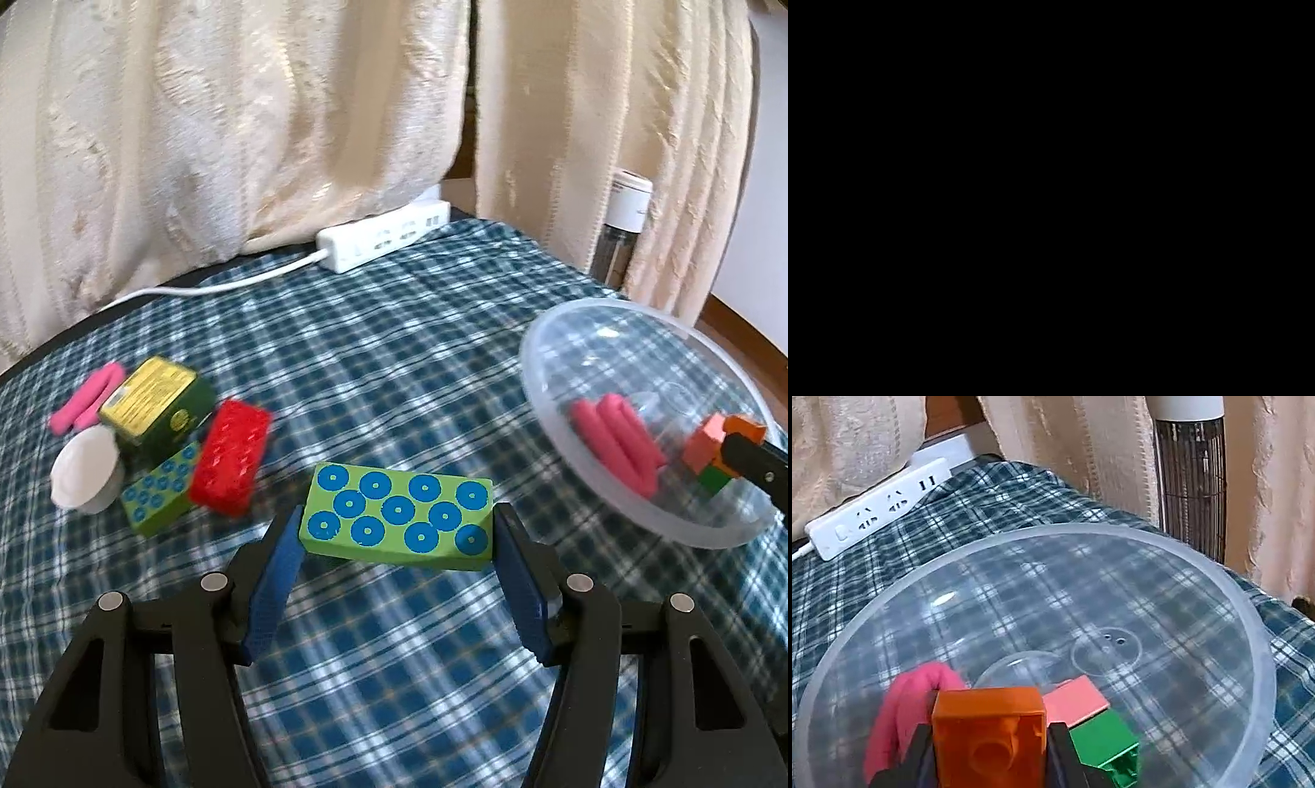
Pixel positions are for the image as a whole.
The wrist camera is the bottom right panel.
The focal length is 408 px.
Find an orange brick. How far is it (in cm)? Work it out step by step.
Pixel: (991, 753)
Edge pixels: (935, 749), (1046, 743)
Size in the image = sqrt((1046 - 935)**2 + (749 - 743)**2) = 111 px
Actual size ~ 3.1 cm
Depth = focal length * actual size / size in the image = 408 * 3.1 / 111 = 11.4 cm
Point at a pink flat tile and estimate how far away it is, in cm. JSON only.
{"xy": [1075, 700], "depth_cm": 14.9}
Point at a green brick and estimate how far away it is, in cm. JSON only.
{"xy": [1108, 750], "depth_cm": 13.0}
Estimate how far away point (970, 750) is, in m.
0.108
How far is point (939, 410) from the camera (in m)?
0.505
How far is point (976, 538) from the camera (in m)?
0.350
